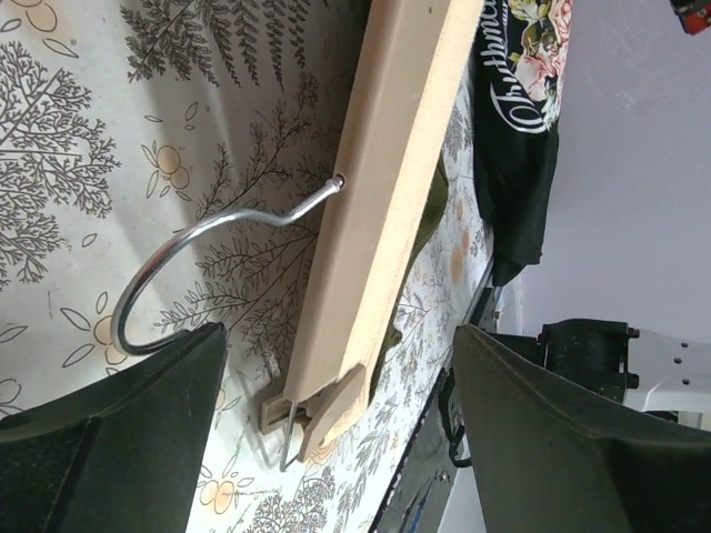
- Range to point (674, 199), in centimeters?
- approx. 65.1 cm
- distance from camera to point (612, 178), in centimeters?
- approx. 67.0 cm
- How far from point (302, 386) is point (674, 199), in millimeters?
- approx. 664 mm
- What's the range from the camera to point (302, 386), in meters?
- approx. 0.185 m
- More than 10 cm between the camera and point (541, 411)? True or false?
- false
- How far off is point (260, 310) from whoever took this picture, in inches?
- approx. 8.3 in
